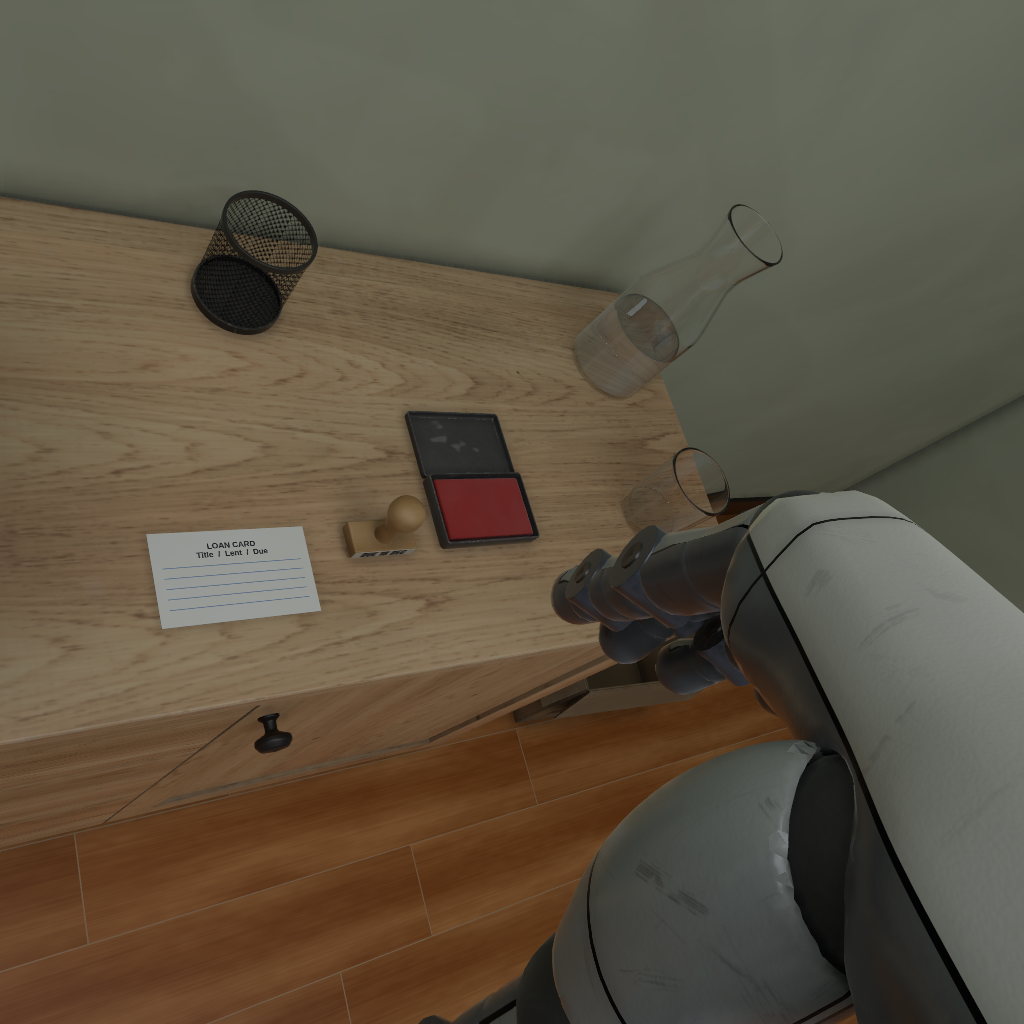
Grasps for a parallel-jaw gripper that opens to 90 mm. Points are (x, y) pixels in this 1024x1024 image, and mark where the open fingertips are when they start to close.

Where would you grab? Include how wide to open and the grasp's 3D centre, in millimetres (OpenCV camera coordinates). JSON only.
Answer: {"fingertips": [[361, 517], [430, 530]], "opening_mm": 65, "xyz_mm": [-98, 10, 752]}

